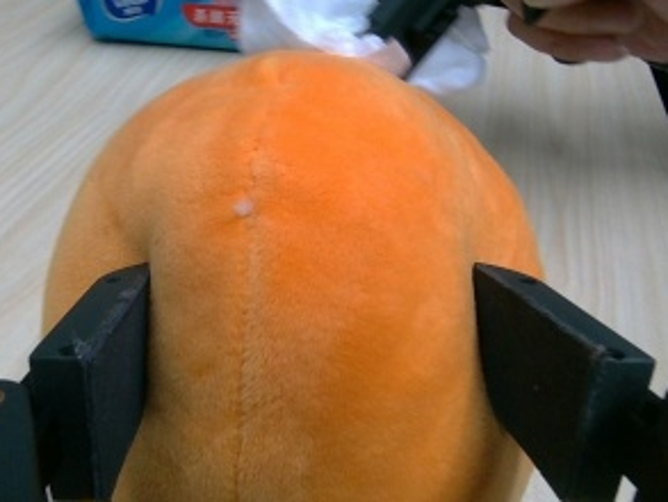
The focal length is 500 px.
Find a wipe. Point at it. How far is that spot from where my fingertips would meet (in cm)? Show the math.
Where the fingertips would meet: at (311, 298), depth ~ 11.4 cm
Wipe: at (306, 19), depth ~ 14.4 cm
Forward = object depth - fingertip depth = 14.4 - 11.4 = 3.0 cm
Right of the fingertips ~ 0.1 cm
Down from the fingertips ~ -7.9 cm
Total distance = sqrt(forward**2 + right**2 + down**2) = sqrt(3.0**2 + 0.1**2 + (-7.9)**2) = 8.5 cm
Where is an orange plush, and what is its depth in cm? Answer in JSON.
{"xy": [311, 201], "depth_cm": 7.5}
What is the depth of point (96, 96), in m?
0.27
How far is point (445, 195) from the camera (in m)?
0.09
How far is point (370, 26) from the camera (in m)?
0.14
